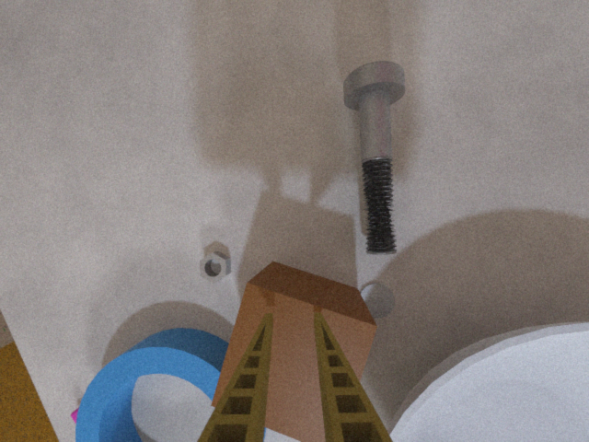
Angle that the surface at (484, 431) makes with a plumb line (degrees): 90
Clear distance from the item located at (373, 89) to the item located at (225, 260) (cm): 8.0
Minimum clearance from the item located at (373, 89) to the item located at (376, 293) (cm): 2.0
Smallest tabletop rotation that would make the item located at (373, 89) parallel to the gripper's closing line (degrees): 88
